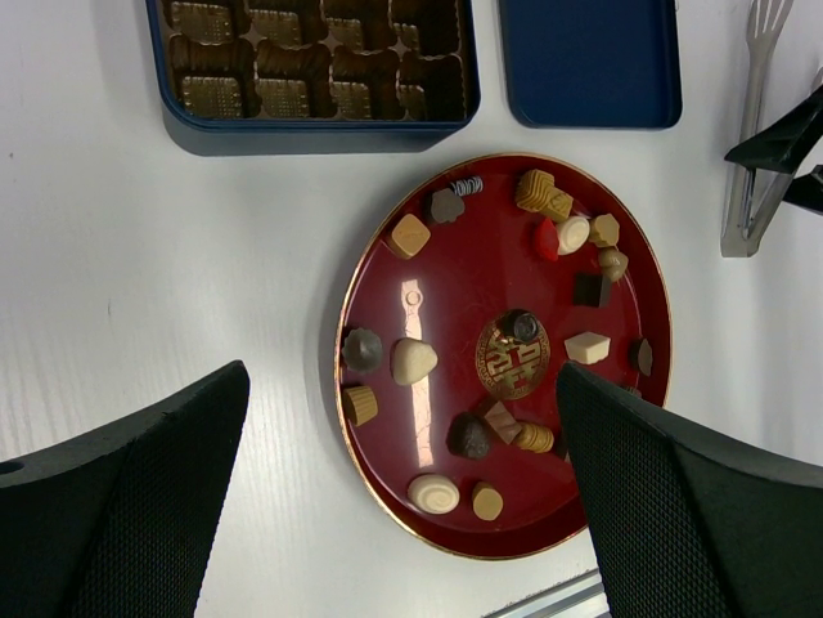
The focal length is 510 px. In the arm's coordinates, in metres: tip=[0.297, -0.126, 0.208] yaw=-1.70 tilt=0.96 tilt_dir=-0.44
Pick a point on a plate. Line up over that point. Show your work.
Plate: pixel (450, 283)
Going straight down, the gripper lands at: (283, 343)
Offset right in the picture ≈ 0.120 m
Offset up in the picture ≈ 0.042 m
Picture right, in the arm's axes = (cos(yaw), sin(yaw)) = (cos(-1.70), sin(-1.70)) = (-0.129, -0.992)
Picture up, in the arm's axes = (-sin(yaw), cos(yaw)) = (0.992, -0.129)
Move = offset right × picture right + offset up × picture up = 0.120 × (-0.129, -0.992) + 0.042 × (0.992, -0.129) = (0.026, -0.124) m
Goal = tip + move = (0.297, -0.126) + (0.026, -0.124) = (0.323, -0.250) m
Distance to move = √(0.026² + (-0.124)²) = 0.127 m
Lined up already (within 0.02 m)? 0.127 ≥ 0.02, so no
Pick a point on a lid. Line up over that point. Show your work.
Lid: pixel (593, 65)
Going straight down, the gripper lands at: (283, 343)
Offset right in the picture ≈ 0.255 m
Offset up in the picture ≈ 0.232 m
Picture right, in the arm's axes = (cos(yaw), sin(yaw)) = (cos(-1.70), sin(-1.70)) = (-0.129, -0.992)
Picture up, in the arm's axes = (-sin(yaw), cos(yaw)) = (0.992, -0.129)
Move = offset right × picture right + offset up × picture up = 0.255 × (-0.129, -0.992) + 0.232 × (0.992, -0.129) = (0.197, -0.283) m
Goal = tip + move = (0.297, -0.126) + (0.197, -0.283) = (0.494, -0.409) m
Distance to move = √(0.197² + (-0.283)²) = 0.345 m
Lined up already (within 0.02 m)? 0.345 ≥ 0.02, so no
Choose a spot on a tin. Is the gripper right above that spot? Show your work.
Tin: pixel (322, 131)
Going straight down, the gripper lands at: (283, 343)
Offset right in the picture ≈ 0.011 m
Offset up in the picture ≈ 0.120 m
Picture right, in the arm's axes = (cos(yaw), sin(yaw)) = (cos(-1.70), sin(-1.70)) = (-0.129, -0.992)
Picture up, in the arm's axes = (-sin(yaw), cos(yaw)) = (0.992, -0.129)
Move = offset right × picture right + offset up × picture up = 0.011 × (-0.129, -0.992) + 0.120 × (0.992, -0.129) = (0.118, -0.026) m
Goal = tip + move = (0.297, -0.126) + (0.118, -0.026) = (0.415, -0.152) m
Distance to move = √(0.118² + (-0.026)²) = 0.121 m
Lined up (within 0.02 m)? 0.121 ≥ 0.02, so no
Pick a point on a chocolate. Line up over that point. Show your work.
Chocolate: pixel (416, 362)
Going straight down, the gripper lands at: (283, 343)
Offset right in the picture ≈ 0.085 m
Offset up in the picture ≈ -0.013 m
Picture right, in the arm's axes = (cos(yaw), sin(yaw)) = (cos(-1.70), sin(-1.70)) = (-0.129, -0.992)
Picture up, in the arm's axes = (-sin(yaw), cos(yaw)) = (0.992, -0.129)
Move = offset right × picture right + offset up × picture up = 0.085 × (-0.129, -0.992) + (-0.013) × (0.992, -0.129) = (-0.024, -0.083) m
Goal = tip + move = (0.297, -0.126) + (-0.024, -0.083) = (0.273, -0.209) m
Distance to move = √((-0.024)² + (-0.083)²) = 0.086 m
Lined up already (within 0.02 m)? 0.086 ≥ 0.02, so no
